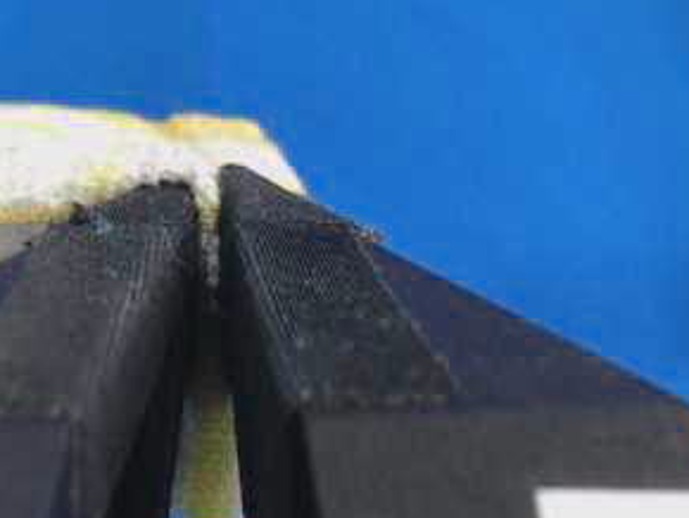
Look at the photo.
[INFO] depth of point (x=314, y=84): 27.4 cm
[INFO] camera range to point (x=34, y=291): 10.5 cm
[INFO] distance from camera to point (x=352, y=108): 27.4 cm
[INFO] camera-to-point (x=198, y=100) distance: 26.9 cm
[INFO] point (x=673, y=359) depth value: 26.5 cm
[INFO] point (x=390, y=60) depth (from camera): 27.9 cm
